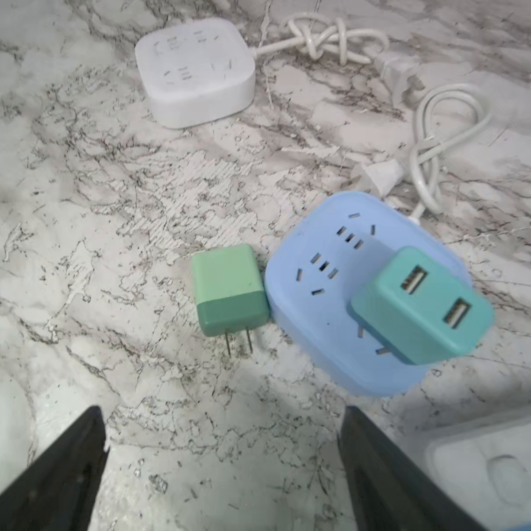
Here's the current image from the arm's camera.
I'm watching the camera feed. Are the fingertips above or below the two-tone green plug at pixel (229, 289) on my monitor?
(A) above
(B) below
B
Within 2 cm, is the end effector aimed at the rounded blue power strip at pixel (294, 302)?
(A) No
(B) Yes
A
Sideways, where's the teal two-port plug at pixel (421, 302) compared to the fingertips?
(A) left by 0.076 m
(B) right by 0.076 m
B
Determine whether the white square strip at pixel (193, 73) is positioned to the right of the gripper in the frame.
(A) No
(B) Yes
A
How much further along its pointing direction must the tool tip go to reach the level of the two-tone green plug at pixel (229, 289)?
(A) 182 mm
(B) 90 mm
B
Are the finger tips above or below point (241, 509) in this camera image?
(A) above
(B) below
A
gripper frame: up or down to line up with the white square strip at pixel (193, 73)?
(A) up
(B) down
A
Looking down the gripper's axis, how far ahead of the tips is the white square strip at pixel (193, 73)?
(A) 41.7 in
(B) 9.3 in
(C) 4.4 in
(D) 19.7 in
B
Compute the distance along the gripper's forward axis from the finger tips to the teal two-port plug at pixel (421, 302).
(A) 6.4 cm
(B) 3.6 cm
B
